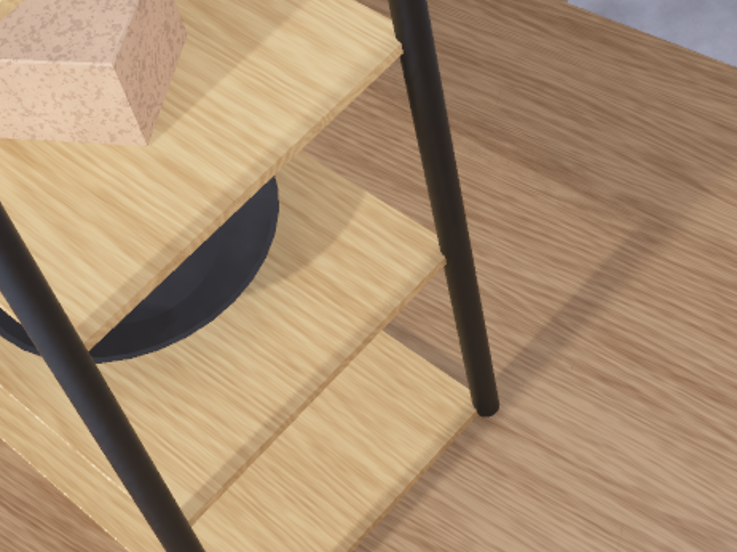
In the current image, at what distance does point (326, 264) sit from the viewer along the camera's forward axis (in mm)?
708

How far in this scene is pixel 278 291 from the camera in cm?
70.4

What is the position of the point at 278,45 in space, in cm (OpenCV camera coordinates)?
(-3.6, -9.1, 59.4)

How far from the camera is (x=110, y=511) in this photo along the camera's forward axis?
2.678 feet

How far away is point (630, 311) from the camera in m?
0.84

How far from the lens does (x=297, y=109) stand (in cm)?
57.3

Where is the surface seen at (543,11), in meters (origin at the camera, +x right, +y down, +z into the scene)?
(0.114, -0.172, 0.983)

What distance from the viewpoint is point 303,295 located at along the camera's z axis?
70.0 centimetres

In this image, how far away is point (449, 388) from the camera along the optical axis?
2.711 feet

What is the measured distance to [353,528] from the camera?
78.7cm

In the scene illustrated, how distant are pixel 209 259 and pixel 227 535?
16.6 centimetres

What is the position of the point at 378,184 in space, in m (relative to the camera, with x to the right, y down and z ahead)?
(0.006, -0.056, 0.923)

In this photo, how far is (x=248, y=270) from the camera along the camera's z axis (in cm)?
68.6
